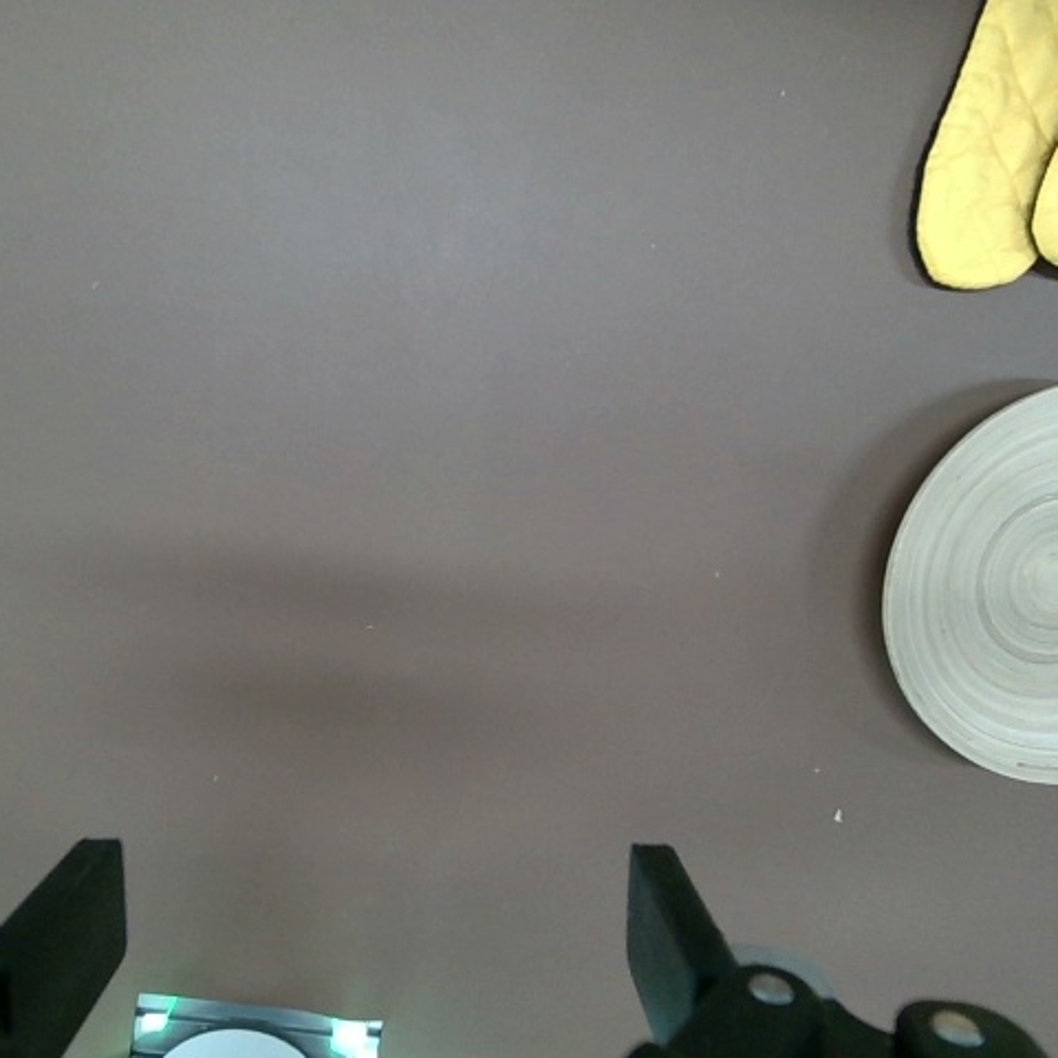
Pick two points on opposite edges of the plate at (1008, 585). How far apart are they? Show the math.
True size ≈ 27.3 cm
Opposite edges: (1008, 406), (1008, 774)
Size in the image = 774 - 406 = 368 px
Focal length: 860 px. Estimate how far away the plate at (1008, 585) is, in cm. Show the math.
Distance from the camera = focal length × true size / size in the image = 860 × 27.3 / 368 = 63.8 cm
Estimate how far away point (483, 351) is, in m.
0.582
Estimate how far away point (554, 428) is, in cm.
59.5
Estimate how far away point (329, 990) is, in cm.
68.1
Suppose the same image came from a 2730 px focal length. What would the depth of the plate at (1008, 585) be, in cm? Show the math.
Distance from the camera = focal length × true size / size in the image = 2730 × 27.3 / 368 = 202.5 cm
